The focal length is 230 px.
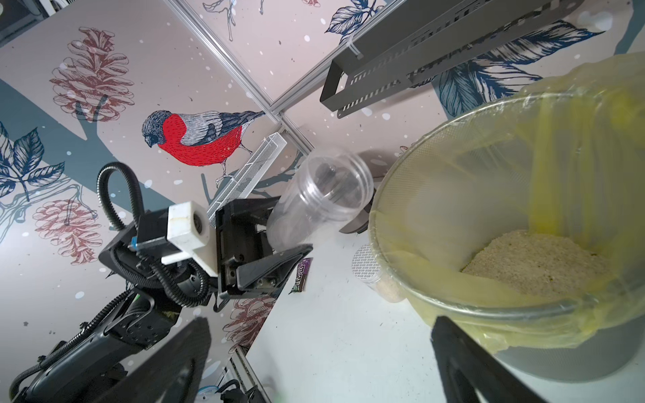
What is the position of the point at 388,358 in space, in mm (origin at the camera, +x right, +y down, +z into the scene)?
(140, 307, 468)

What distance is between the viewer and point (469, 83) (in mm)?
491

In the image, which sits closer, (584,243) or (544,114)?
(544,114)

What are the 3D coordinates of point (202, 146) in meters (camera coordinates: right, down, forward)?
(-0.401, -0.167, 0.766)

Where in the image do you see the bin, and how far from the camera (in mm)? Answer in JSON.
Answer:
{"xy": [402, 174], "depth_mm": 361}

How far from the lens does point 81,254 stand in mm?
598

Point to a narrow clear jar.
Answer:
(321,199)

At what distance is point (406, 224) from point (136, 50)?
869mm

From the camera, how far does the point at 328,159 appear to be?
185mm

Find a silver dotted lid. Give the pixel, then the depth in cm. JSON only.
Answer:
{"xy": [364, 264], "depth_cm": 49.5}

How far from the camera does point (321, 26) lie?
0.562 metres

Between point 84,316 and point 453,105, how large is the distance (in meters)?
1.074

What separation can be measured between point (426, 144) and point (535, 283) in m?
0.261

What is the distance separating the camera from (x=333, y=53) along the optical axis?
549mm

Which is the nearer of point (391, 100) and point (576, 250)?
point (576, 250)

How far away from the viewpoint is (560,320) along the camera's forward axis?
0.500 ft

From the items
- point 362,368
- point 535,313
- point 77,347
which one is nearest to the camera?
point 535,313

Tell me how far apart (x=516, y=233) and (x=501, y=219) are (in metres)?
0.036

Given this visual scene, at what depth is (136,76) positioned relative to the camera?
0.666 metres

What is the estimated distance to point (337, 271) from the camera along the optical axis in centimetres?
71.7
